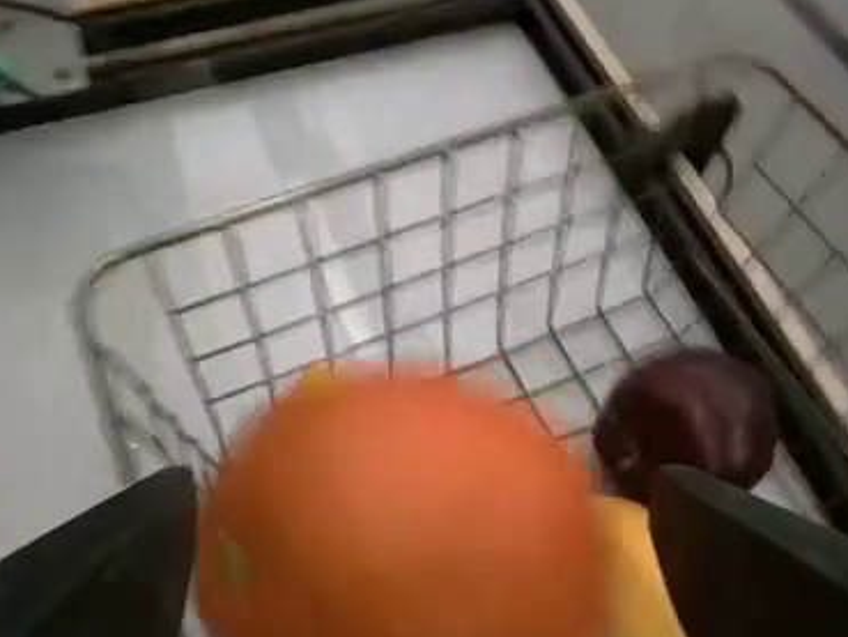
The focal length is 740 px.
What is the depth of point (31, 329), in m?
0.402
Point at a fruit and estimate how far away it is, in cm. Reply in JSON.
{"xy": [685, 415], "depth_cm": 29.3}
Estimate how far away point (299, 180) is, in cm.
45.5
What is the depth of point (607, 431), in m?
0.320
